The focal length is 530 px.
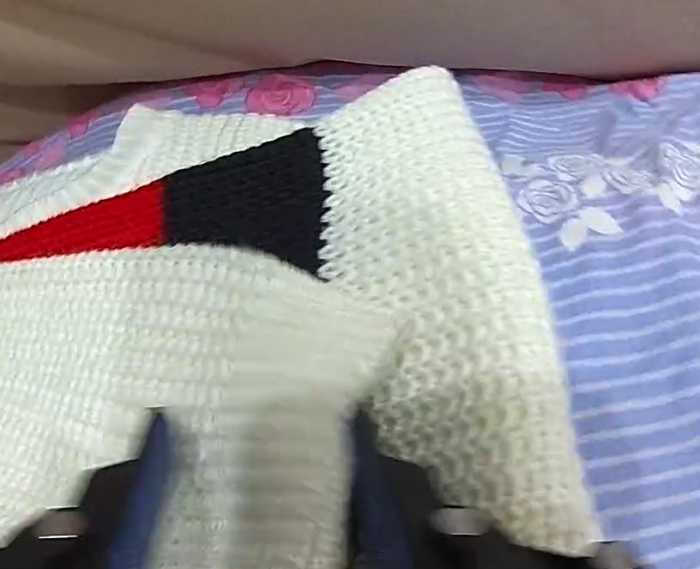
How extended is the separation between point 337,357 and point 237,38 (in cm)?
17.2

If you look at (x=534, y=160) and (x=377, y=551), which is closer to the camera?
(x=377, y=551)

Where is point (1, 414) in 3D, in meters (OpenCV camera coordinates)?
(-0.103, 0.040, 0.131)

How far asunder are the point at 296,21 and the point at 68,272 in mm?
147

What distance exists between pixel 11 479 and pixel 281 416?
82 mm

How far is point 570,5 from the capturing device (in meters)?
0.200

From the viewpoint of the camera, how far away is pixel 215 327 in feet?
0.413

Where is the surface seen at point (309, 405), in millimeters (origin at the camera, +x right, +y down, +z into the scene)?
(-9, 27, 116)

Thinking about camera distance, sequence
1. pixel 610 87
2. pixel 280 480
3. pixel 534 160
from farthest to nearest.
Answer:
pixel 610 87, pixel 534 160, pixel 280 480

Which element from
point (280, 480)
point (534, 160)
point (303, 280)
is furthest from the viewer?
point (534, 160)

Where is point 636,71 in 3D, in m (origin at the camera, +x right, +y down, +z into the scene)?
(0.150, -0.106, 0.228)

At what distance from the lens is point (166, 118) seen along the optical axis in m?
0.225

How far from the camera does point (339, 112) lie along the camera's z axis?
0.183 meters

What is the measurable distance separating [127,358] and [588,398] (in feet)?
0.401

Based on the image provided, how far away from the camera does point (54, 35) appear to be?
21.1cm

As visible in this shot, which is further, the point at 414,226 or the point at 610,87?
the point at 610,87

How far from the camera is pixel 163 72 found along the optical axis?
0.802 ft

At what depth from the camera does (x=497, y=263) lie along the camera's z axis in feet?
0.429

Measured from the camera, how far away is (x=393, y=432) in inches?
4.59

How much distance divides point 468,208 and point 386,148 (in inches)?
1.47

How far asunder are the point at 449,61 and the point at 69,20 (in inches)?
7.19

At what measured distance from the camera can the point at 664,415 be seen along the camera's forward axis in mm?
122
